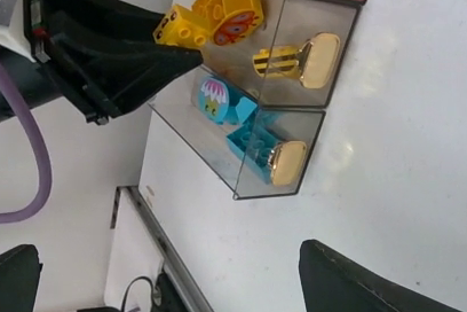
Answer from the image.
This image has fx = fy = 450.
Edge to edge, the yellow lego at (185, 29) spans 1.5 inches.
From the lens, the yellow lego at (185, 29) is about 13.4 inches away.
